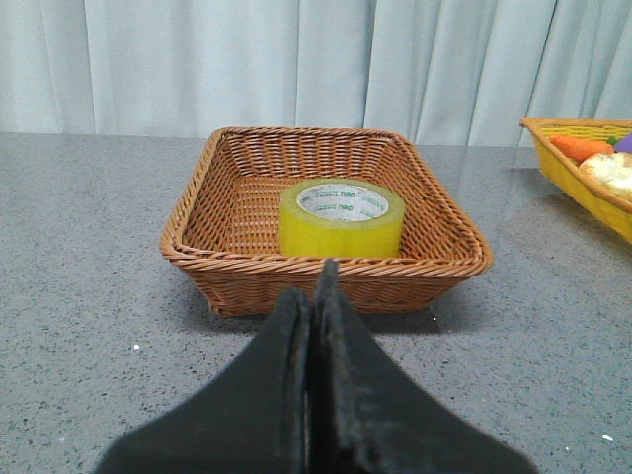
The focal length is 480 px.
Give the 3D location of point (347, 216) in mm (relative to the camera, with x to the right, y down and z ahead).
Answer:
(29, 2, 464)

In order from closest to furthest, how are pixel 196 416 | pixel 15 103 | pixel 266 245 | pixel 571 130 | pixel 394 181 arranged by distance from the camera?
1. pixel 196 416
2. pixel 266 245
3. pixel 394 181
4. pixel 571 130
5. pixel 15 103

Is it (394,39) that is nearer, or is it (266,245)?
(266,245)

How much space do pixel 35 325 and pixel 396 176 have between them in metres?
0.383

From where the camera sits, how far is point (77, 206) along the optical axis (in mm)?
538

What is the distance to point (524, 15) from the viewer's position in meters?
0.760

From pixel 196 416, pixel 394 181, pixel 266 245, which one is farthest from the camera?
pixel 394 181

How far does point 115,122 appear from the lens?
2.525 feet

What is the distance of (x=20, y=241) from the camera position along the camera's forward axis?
1.516ft

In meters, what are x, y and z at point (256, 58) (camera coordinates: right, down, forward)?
(-0.094, -0.242, 0.752)

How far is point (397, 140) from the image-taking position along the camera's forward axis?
60.6 cm

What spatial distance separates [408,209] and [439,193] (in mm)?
46

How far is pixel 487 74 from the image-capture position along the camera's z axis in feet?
2.626

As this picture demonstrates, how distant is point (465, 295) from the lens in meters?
0.420

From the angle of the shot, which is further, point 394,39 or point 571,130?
point 394,39

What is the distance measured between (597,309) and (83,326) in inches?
16.17

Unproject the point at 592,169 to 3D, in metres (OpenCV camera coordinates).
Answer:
(0.339, -0.056, 0.599)

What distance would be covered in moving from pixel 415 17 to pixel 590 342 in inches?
21.50

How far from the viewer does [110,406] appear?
11.51 inches

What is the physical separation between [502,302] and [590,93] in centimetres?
60.6

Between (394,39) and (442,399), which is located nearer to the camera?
(442,399)

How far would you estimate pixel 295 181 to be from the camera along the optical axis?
0.615m

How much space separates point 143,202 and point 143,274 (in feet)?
0.509
